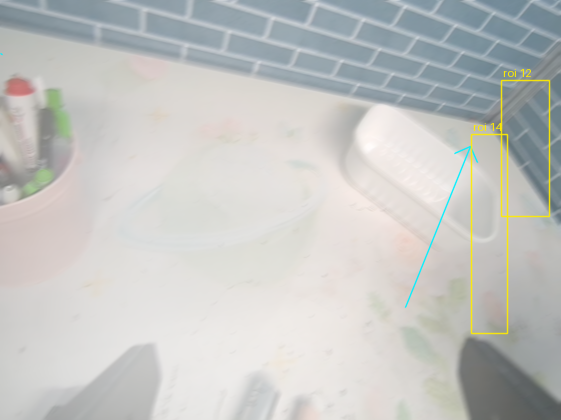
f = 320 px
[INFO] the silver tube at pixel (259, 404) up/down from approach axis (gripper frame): 8.4 inches down
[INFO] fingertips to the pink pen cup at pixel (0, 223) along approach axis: 4.3 inches
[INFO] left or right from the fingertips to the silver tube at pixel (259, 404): left
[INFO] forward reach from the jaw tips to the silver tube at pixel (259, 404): 4.0 inches
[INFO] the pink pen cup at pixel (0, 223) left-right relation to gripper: left
